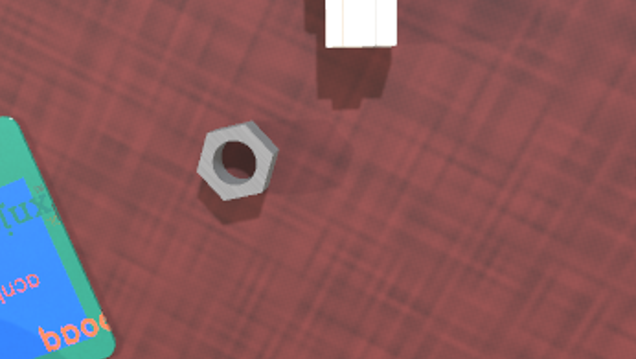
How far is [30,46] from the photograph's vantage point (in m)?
0.149

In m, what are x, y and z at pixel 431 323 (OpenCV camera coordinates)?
(0.021, 0.027, 0.149)

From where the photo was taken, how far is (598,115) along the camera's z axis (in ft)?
0.456

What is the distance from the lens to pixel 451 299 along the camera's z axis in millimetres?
148

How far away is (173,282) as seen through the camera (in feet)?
0.507

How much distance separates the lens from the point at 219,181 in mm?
142

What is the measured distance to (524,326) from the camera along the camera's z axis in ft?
0.484

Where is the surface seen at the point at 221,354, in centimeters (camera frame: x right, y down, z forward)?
(-2.0, 3.5, 15.6)

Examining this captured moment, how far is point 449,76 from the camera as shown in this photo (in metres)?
0.141

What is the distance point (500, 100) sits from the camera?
141mm

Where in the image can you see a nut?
(221, 175)
